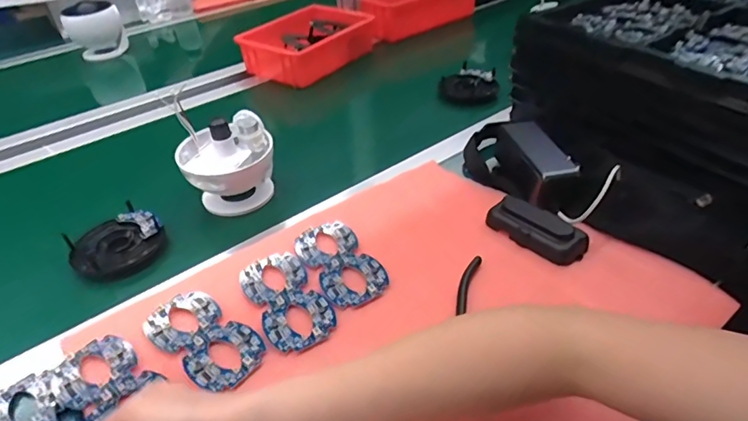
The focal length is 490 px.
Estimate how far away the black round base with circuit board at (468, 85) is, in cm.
88.9
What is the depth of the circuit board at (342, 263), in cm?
53.3
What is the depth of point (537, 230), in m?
0.534
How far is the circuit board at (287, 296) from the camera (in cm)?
49.6
